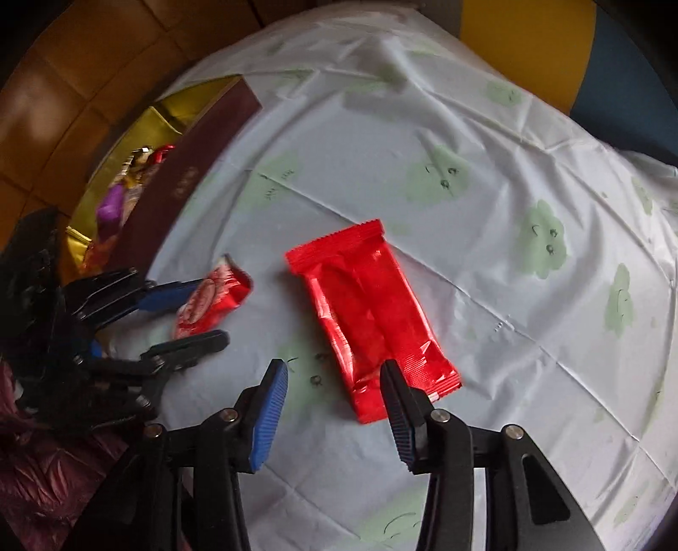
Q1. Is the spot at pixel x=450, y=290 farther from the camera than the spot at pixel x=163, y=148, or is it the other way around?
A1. The spot at pixel x=163, y=148

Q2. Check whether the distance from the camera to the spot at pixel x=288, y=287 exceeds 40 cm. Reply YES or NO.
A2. NO

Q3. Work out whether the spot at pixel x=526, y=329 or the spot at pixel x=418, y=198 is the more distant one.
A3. The spot at pixel x=418, y=198

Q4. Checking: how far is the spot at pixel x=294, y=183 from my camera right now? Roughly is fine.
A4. 19 cm

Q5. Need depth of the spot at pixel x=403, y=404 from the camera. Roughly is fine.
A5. 8 cm

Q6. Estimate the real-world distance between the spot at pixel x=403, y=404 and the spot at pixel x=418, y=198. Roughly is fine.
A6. 14 cm

